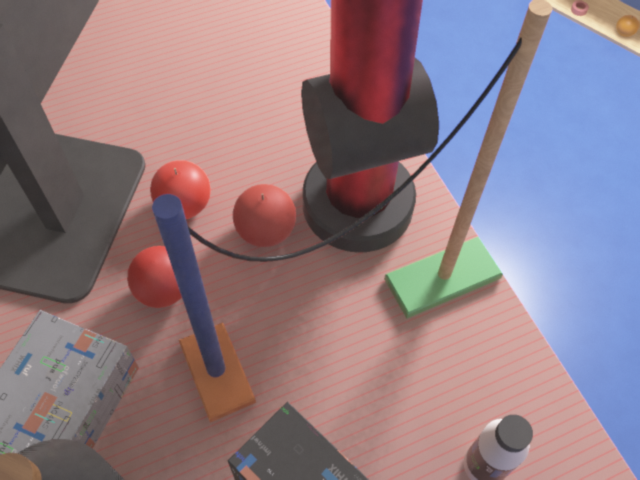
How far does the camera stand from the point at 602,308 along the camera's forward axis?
5.679ft

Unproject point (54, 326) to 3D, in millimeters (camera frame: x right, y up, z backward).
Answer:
(-268, -87, -720)

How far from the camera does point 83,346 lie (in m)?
0.709

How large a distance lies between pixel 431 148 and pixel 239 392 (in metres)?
0.320

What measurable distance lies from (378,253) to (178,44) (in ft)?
1.419

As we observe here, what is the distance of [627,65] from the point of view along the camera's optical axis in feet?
7.042

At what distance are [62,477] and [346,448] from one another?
34.6 cm

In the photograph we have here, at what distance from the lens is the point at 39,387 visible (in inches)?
27.05

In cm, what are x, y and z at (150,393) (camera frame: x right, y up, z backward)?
(-17.9, -16.2, -75.0)

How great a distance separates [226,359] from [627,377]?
1.216 metres

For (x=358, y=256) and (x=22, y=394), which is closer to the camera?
(x=22, y=394)

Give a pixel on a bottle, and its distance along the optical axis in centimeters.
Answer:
(499,448), 62.5 centimeters

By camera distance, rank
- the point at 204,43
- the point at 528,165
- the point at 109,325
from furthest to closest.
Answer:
the point at 528,165 > the point at 204,43 > the point at 109,325

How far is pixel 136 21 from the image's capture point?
103.1cm

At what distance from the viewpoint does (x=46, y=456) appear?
449mm

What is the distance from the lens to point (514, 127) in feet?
6.612

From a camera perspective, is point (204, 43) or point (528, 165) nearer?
point (204, 43)

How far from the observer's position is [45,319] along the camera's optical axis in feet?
2.373
